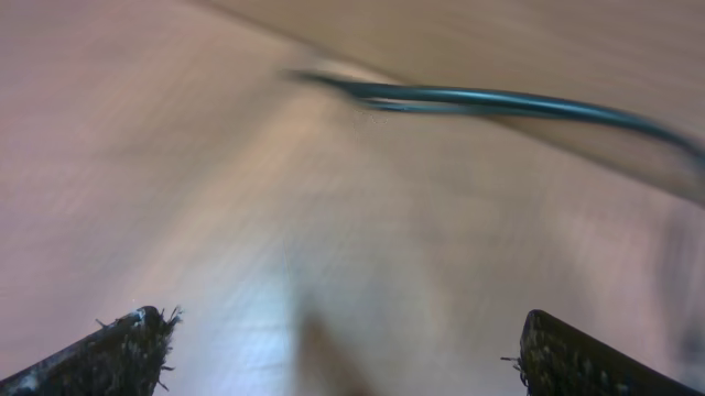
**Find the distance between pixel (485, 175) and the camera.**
about 196 mm

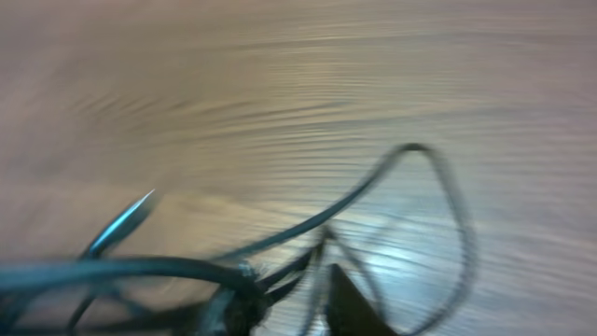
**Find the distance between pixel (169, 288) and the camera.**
about 283 mm

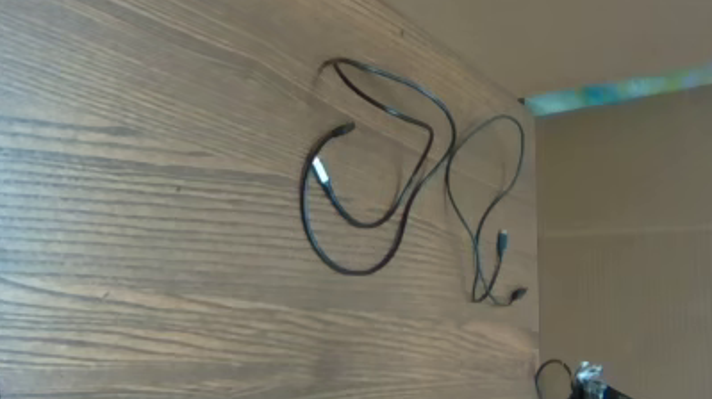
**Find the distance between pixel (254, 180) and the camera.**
about 522 mm

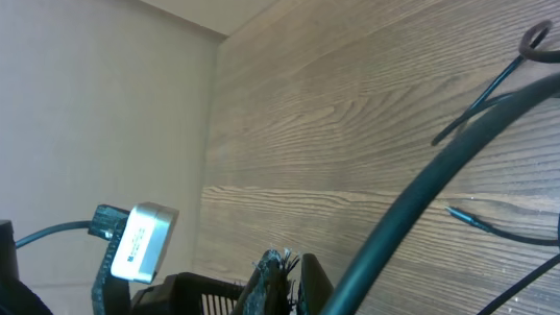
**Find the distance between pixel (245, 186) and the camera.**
about 674 mm

